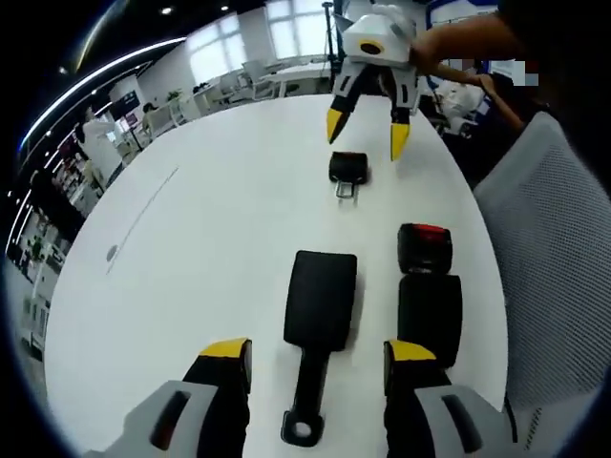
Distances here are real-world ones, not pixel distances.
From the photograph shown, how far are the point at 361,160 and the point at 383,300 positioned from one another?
176mm

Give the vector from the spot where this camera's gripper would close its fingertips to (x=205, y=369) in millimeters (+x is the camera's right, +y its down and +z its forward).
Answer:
(-52, -3, -47)

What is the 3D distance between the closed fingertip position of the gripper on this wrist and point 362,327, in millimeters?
59

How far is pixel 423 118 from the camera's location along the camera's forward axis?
1.351ft

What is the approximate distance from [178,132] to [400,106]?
80.1cm

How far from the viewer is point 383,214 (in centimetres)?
22.8

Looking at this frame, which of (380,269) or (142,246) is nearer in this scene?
(380,269)

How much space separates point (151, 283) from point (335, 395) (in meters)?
0.25

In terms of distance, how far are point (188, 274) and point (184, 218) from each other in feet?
0.35

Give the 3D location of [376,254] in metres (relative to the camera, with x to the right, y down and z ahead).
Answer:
(0.062, 0.011, 0.199)

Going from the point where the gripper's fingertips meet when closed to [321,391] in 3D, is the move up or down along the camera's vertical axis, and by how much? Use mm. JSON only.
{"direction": "down", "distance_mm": 59}

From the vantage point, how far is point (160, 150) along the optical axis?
1.614 ft

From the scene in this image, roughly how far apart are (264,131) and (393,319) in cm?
44.2

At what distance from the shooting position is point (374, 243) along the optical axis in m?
0.21

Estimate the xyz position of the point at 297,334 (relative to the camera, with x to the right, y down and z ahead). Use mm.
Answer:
(-13, 67, 140)

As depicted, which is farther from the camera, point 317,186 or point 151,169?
point 151,169

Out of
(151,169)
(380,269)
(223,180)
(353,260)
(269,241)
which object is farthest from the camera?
(151,169)

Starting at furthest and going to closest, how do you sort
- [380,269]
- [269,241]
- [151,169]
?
[151,169] → [269,241] → [380,269]

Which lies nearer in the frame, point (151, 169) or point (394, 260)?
point (394, 260)

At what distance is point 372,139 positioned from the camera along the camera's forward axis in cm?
33.5

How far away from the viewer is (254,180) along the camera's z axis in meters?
0.29

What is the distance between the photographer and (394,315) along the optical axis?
0.16 metres

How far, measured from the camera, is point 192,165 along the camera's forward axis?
35.8 centimetres

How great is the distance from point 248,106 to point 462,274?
0.78 metres

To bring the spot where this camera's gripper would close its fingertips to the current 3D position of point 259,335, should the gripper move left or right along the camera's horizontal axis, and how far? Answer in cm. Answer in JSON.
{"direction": "left", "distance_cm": 5.3}

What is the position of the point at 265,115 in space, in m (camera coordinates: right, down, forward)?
(-0.138, -0.358, 0.476)

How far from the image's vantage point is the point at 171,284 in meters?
0.20
